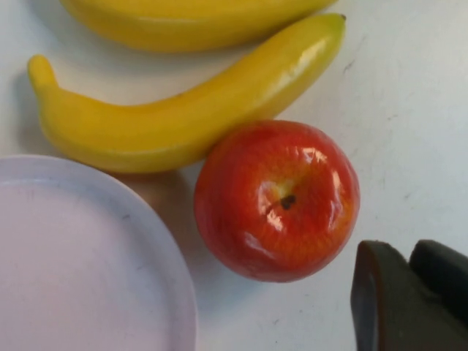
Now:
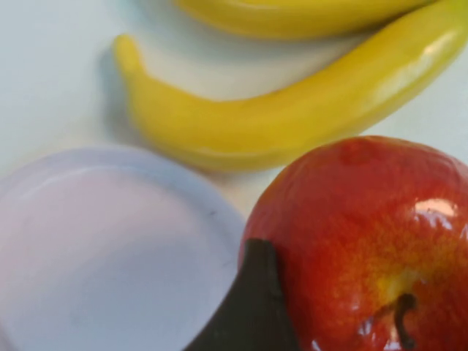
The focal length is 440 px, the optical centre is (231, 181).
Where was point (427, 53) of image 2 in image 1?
[304, 56]
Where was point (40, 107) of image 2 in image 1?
out of view
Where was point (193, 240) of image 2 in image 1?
[109, 247]
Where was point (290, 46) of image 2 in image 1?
[194, 62]
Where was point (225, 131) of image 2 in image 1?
[134, 131]
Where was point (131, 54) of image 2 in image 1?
[44, 70]
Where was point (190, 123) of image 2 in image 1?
[100, 126]
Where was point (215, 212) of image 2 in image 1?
[130, 217]
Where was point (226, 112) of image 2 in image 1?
[134, 115]
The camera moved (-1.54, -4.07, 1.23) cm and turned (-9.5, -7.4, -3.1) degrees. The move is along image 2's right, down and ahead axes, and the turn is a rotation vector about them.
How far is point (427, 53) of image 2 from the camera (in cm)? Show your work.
Match in image 1: (304, 56)
Lens distortion: small
Corrected for the turn = (304, 56) rotated by (9.5, 7.4, 3.1) degrees = (381, -27)
Disparity in y = -27 - 53 = -80 px
Pixels from centre = -27 - 181 = -208 px
Depth = (focal length × move down - pixels from centre × move ahead) / disparity = (440 × (-4.07) - (-208) × 1.23) / (-80) = (-1790.8 - (-255.84)) / (-80) = -1534.96 / (-80) = 19.2 cm
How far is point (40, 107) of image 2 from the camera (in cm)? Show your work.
Match in image 1: out of view, so can't triangulate
Estimated depth ≈ 25.4 cm
